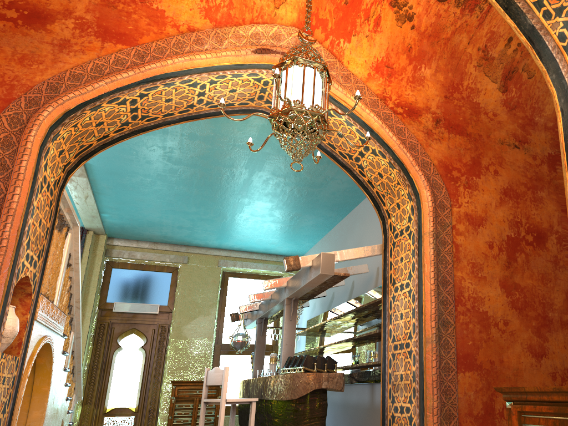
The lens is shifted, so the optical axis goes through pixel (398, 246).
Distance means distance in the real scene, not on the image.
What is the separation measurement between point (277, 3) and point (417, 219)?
272cm

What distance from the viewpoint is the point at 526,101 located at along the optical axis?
6.30 meters

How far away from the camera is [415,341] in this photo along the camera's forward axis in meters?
5.12

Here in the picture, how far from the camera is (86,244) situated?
10088mm

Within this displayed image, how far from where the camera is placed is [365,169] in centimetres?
600

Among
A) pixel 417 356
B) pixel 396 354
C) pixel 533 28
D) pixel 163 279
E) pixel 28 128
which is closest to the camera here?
pixel 533 28

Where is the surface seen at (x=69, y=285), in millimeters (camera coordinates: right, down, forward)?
(-4360, 513, 6287)

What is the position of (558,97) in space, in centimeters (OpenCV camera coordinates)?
(119, -113, 356)

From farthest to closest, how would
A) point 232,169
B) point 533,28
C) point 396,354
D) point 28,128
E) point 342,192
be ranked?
1. point 342,192
2. point 232,169
3. point 396,354
4. point 28,128
5. point 533,28

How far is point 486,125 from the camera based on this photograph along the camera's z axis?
20.0 ft

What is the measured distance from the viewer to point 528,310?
18.4ft

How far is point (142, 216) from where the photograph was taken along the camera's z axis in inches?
375

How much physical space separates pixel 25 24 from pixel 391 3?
338 cm

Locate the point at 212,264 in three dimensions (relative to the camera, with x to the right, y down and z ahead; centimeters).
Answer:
(-456, 43, 1165)

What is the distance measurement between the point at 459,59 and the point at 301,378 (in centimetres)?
423

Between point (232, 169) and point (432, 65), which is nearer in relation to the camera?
point (432, 65)

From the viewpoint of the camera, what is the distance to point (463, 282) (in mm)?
5311

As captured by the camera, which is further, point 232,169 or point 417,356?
point 232,169

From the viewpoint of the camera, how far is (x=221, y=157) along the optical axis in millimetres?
7175

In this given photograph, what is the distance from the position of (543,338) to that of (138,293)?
9.39 metres

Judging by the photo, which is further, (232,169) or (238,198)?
(238,198)

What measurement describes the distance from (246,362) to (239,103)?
7630 millimetres

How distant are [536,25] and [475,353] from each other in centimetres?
325
